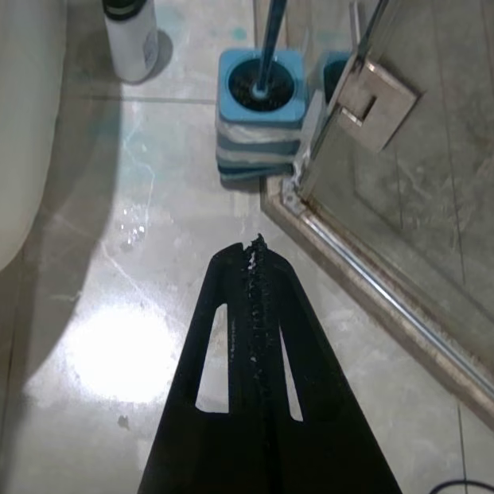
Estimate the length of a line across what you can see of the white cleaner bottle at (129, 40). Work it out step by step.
Real size ≈ 6.9 cm
Edges: (109, 43), (156, 37)
Apparent size = √((156 − 109)² + (43 − 37)²) = 47 px
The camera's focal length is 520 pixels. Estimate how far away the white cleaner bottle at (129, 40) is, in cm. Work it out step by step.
Depth = focal length × real size ÷ apparent size = 520 × 6.9 ÷ 47 = 76.3 cm
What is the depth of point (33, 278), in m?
0.690
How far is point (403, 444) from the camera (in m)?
0.628
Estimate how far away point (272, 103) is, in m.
0.598
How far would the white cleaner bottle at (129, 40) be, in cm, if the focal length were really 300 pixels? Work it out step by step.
Depth = focal length × real size ÷ apparent size = 300 × 6.9 ÷ 47 = 44.0 cm
